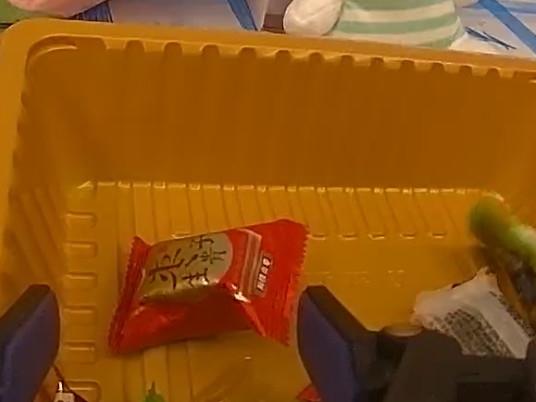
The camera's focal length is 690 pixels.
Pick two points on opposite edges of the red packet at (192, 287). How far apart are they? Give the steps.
Actual span ~ 6.4 cm
Opposite edges: (120, 293), (300, 280)
Span in the image = sqrt((300 - 120)**2 + (293 - 280)**2) = 180 px
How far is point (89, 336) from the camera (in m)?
0.24
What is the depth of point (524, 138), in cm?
31.2
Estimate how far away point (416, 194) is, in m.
0.32
